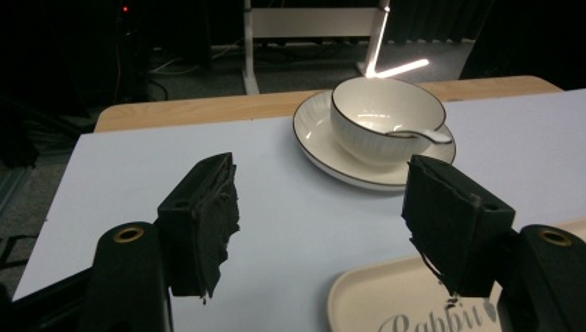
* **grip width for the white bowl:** 4.3 inches.
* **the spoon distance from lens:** 10.4 inches.
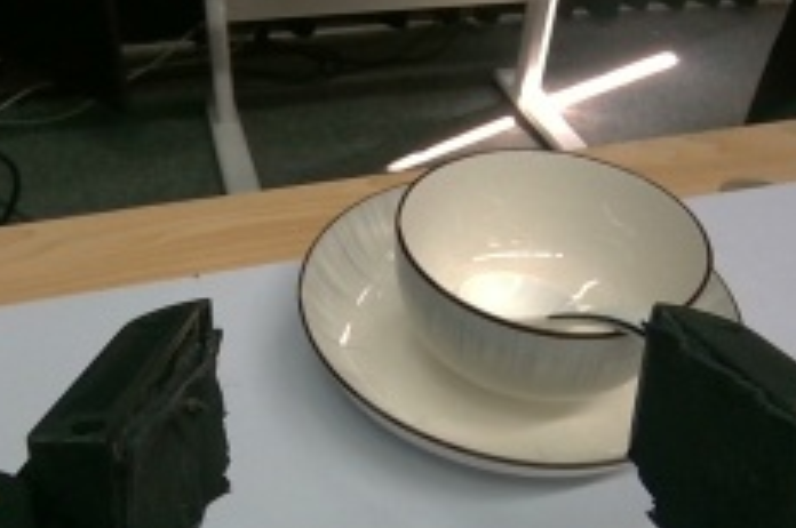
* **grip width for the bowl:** 4.3 inches.
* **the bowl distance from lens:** 12.6 inches.
